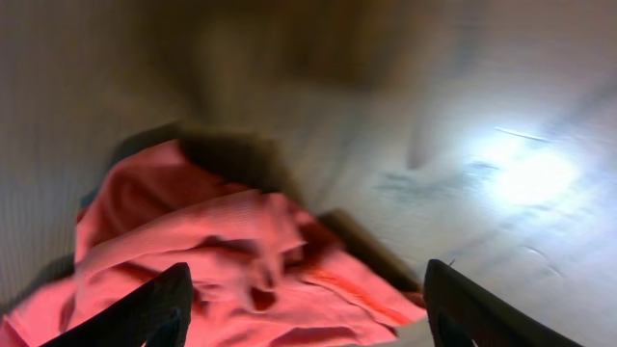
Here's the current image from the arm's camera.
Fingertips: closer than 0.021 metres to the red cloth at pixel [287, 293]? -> No.
